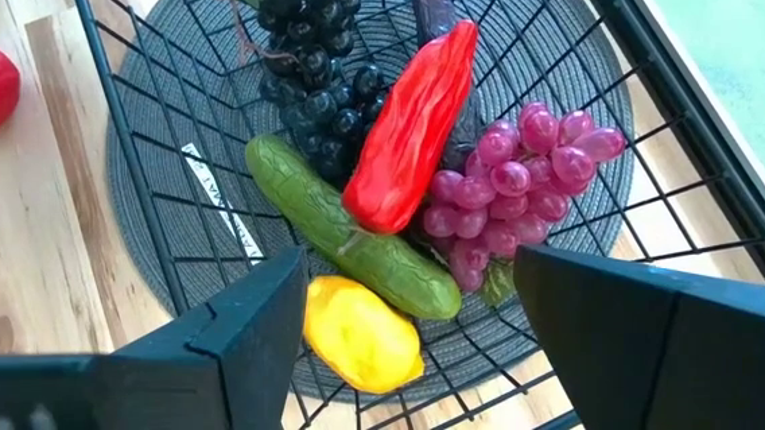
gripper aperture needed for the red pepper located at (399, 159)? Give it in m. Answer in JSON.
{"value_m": 0.038}
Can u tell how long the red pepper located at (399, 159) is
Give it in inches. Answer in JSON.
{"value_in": 4.9}
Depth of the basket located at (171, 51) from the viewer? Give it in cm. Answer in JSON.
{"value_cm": 31.2}
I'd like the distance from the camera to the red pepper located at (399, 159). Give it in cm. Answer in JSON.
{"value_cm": 22.9}
